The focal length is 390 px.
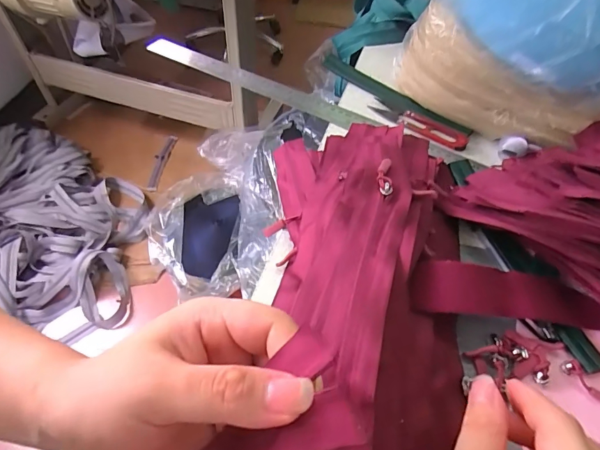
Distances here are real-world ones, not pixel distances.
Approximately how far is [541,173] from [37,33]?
129.9 cm

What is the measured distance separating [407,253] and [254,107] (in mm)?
1234

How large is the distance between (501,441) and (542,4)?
0.303 m

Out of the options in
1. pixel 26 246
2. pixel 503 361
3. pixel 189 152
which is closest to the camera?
pixel 503 361

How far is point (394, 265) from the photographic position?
0.922 ft

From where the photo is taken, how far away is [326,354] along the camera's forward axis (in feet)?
0.513

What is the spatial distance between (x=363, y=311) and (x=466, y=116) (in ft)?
0.934

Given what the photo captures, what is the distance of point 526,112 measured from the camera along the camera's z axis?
38.8 centimetres

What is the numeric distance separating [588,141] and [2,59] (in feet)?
4.548

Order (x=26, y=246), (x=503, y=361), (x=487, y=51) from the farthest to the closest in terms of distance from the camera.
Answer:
1. (x=26, y=246)
2. (x=487, y=51)
3. (x=503, y=361)

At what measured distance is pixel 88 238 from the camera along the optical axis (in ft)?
3.559

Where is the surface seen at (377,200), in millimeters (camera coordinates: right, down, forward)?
(63, -20, 316)

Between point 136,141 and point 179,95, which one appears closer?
point 179,95

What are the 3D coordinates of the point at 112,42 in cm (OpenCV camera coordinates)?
(-51.8, -50.6, 107.1)

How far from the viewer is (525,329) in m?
0.309

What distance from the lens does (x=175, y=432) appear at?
0.173 meters

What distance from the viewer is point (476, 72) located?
390 mm

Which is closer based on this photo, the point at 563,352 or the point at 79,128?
the point at 563,352

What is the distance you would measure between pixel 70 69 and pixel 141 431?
1266mm

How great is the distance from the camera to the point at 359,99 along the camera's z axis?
0.474 meters

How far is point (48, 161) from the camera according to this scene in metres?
1.145

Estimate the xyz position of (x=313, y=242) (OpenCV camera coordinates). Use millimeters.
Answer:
(11, 14, 309)

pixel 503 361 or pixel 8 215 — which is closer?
pixel 503 361
